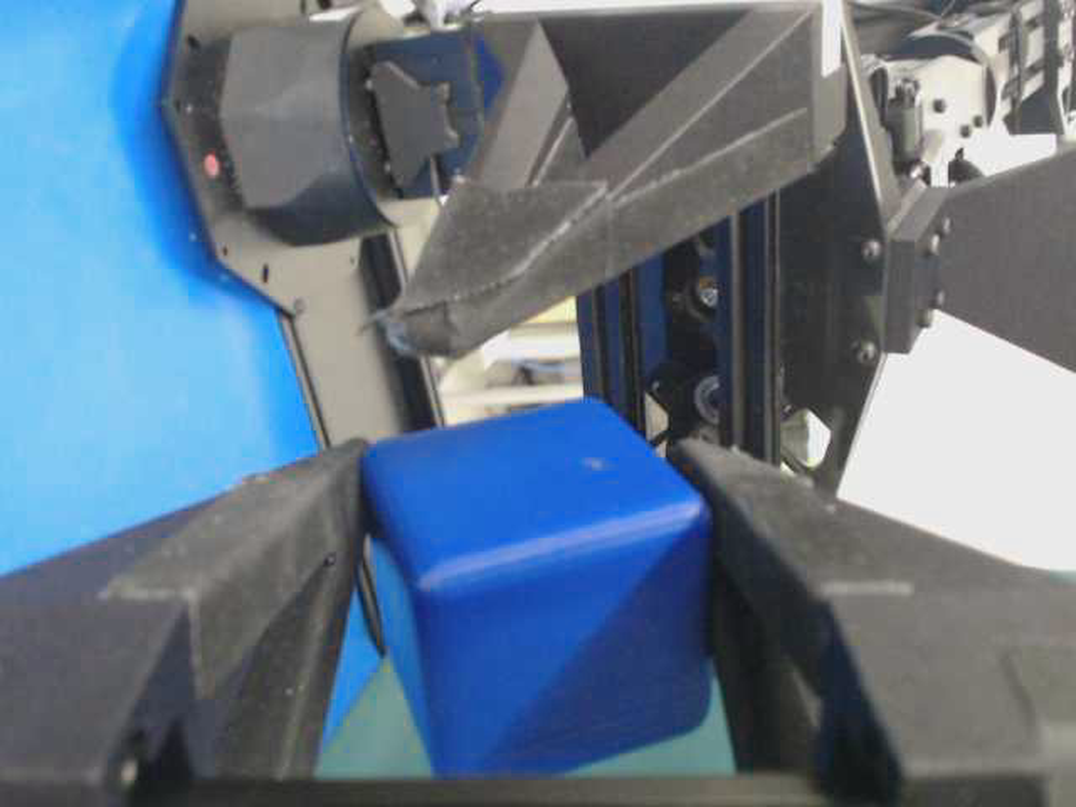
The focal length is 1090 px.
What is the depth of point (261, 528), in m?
0.113
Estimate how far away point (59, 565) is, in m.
0.099
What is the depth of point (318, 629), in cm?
13.5
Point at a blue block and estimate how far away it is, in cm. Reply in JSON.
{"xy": [543, 545], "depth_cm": 12.6}
